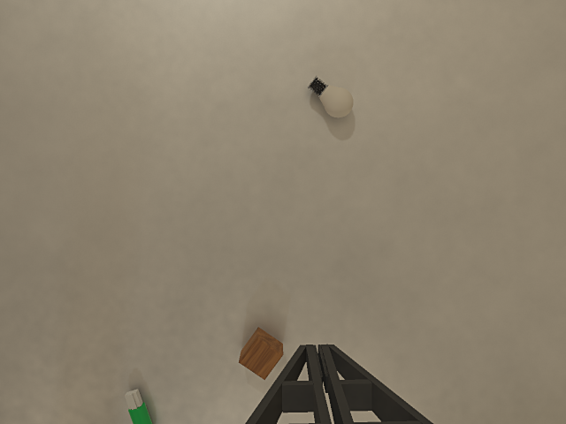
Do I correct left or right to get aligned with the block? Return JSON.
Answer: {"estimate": "left"}
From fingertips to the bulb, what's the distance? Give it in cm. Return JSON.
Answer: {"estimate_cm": 30.0}
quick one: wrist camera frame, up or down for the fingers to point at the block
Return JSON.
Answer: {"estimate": "down"}
